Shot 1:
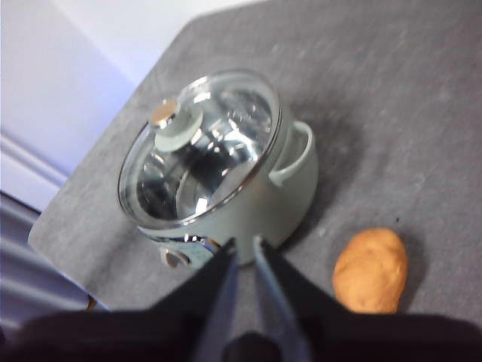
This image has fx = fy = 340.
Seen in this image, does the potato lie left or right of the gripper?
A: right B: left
A
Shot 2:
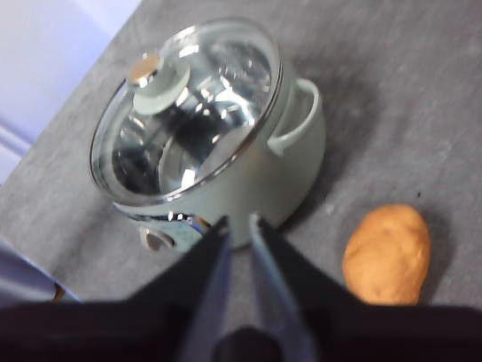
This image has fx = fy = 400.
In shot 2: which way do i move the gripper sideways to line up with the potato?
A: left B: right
B
